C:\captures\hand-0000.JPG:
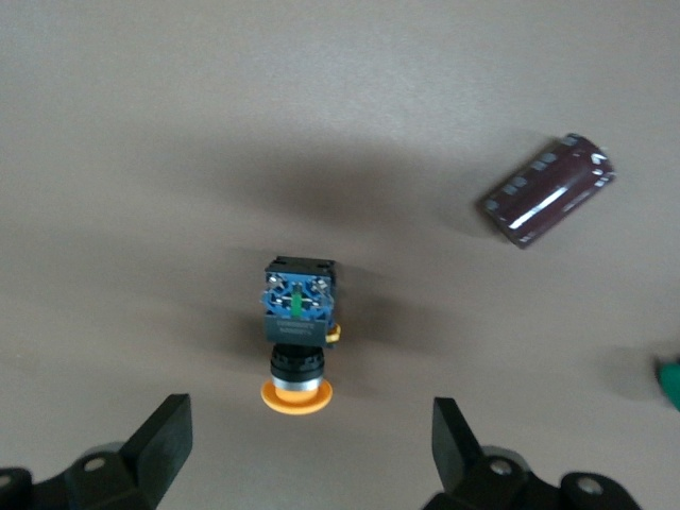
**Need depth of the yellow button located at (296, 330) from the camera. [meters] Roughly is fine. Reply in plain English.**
Along the camera's viewing axis, the yellow button located at (296, 330) is 0.21 m out.

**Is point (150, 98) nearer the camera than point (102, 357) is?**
Yes.

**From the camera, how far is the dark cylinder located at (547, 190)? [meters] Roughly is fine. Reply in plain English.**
In this image, the depth of the dark cylinder located at (547, 190) is roughly 0.18 m.

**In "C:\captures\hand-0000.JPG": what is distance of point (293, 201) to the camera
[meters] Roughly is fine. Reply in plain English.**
Measured from the camera, point (293, 201) is 0.22 m away.

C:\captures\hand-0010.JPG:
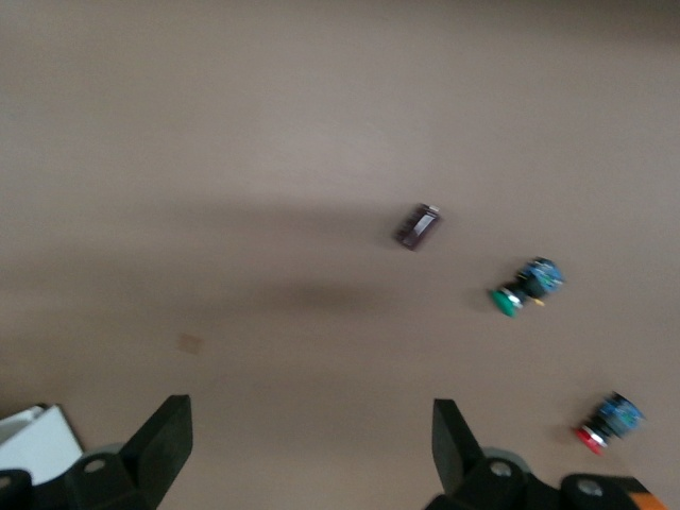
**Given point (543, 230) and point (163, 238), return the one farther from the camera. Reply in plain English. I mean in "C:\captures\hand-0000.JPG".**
Measured from the camera, the farther of point (543, 230) and point (163, 238) is point (163, 238).

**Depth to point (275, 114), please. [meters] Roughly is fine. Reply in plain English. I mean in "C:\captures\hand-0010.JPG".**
The z-distance from the camera to point (275, 114) is 0.47 m.

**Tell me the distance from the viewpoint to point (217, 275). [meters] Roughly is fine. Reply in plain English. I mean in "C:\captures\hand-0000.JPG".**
Point (217, 275) is at a depth of 0.23 m.

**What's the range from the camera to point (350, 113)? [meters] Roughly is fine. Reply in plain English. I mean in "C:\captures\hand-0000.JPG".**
In camera coordinates, point (350, 113) has a depth of 0.20 m.

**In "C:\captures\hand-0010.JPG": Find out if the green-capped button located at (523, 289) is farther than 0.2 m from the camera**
Yes.

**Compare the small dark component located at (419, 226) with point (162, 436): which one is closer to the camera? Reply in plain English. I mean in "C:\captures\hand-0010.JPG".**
The small dark component located at (419, 226) and point (162, 436) differ in depth, and the closer of them is point (162, 436).

